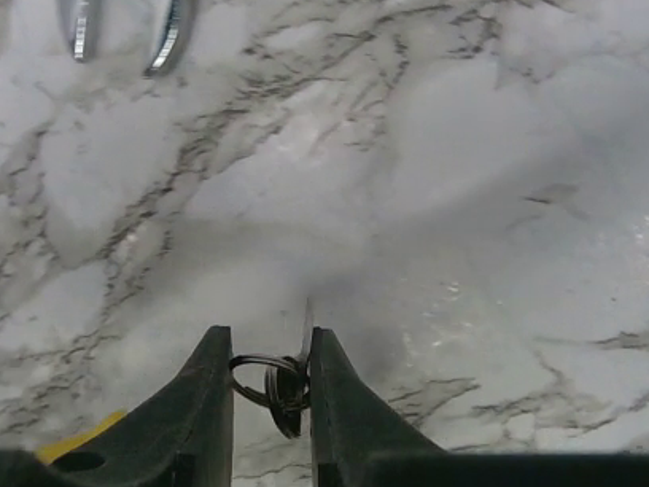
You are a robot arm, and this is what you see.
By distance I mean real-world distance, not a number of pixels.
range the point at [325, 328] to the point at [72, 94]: 12.5 centimeters
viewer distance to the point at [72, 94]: 22.6 centimeters
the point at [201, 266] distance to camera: 22.9 centimeters
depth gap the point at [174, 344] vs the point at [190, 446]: 16.2 centimeters
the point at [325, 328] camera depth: 21.4 centimeters
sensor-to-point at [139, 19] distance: 21.0 centimeters
